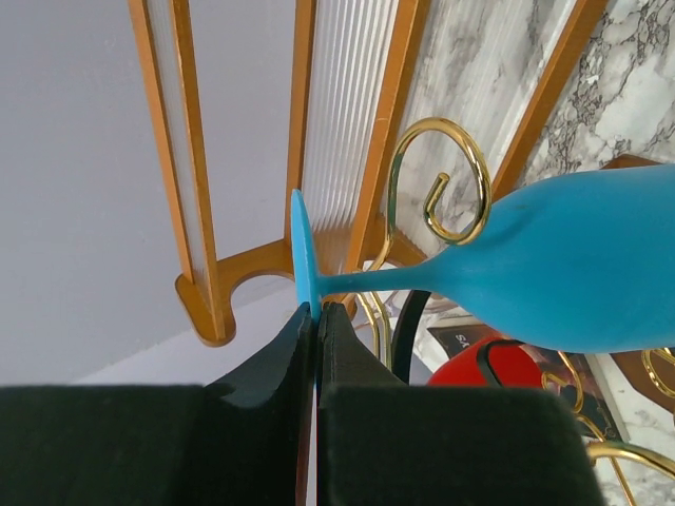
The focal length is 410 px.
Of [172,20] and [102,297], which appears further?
[102,297]

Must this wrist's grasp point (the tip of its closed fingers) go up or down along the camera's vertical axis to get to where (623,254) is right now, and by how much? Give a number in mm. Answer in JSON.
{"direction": "up", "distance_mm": 20}

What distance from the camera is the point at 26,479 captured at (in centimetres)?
2.9

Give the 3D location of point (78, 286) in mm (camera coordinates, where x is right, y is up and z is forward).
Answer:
(-362, -38, 564)

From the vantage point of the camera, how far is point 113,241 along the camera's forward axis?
55.8cm

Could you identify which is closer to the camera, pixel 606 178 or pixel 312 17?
pixel 606 178

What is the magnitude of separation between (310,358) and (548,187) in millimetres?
120

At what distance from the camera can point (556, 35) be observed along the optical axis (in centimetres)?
33.8

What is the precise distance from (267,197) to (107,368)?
37.9 cm

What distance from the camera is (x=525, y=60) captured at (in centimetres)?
36.5

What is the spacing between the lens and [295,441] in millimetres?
63

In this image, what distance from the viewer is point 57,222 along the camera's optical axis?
0.501 meters

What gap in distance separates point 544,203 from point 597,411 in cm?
36.3

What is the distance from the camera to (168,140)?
1.144 ft

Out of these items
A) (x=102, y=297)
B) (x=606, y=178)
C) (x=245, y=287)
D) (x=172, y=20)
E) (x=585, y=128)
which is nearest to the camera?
(x=606, y=178)

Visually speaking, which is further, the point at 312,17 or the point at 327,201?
the point at 327,201

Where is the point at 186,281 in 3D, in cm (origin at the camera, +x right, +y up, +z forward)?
(-18.0, -2.7, 47.9)

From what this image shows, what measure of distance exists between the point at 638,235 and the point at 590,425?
371 millimetres

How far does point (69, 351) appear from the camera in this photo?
60.9cm

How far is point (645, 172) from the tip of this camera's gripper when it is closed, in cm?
13.1

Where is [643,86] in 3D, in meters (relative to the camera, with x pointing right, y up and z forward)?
(0.223, 0.126, 0.301)

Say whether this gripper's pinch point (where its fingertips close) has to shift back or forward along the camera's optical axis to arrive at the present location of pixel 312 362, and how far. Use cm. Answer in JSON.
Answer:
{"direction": "back", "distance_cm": 5.9}

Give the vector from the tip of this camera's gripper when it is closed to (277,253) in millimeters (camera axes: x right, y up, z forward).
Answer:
(-74, 25, 384)

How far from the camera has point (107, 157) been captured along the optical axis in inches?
19.32

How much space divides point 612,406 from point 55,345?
2.315 ft

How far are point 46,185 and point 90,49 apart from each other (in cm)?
16.2

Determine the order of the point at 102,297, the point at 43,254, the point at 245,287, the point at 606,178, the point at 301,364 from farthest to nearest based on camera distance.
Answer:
the point at 245,287 → the point at 102,297 → the point at 43,254 → the point at 606,178 → the point at 301,364
